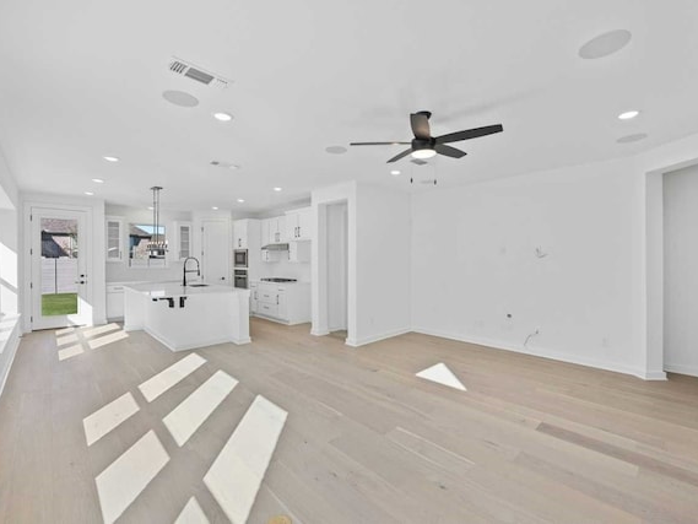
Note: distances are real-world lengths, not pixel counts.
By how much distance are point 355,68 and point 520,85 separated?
1211 mm

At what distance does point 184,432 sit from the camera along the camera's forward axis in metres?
2.83

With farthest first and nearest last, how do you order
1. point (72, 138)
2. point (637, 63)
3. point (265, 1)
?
point (72, 138)
point (637, 63)
point (265, 1)

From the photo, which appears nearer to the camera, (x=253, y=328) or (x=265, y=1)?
(x=265, y=1)

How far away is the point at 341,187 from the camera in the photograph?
18.8 ft

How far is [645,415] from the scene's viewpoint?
2.96 meters

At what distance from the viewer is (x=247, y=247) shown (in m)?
8.69

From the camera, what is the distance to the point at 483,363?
14.9ft

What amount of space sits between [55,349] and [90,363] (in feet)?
4.33

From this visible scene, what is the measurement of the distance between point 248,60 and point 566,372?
4683 millimetres

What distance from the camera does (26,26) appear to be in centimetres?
195

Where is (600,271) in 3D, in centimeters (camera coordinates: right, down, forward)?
(331, 13, 434)

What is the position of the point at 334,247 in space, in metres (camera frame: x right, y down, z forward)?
(-0.27, -0.28, 6.59)

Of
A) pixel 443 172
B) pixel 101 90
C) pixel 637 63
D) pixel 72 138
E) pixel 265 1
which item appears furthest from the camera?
pixel 443 172

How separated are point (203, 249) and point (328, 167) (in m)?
5.44

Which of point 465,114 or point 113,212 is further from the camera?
point 113,212

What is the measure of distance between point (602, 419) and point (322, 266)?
14.3ft

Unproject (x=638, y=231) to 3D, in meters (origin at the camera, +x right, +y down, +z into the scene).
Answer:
(3.50, -0.37, 3.96)

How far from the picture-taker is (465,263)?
5.77m

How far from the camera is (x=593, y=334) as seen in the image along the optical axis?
4.40m

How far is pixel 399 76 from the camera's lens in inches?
92.4

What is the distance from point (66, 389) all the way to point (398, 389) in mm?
3507

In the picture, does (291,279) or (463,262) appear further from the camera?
(291,279)
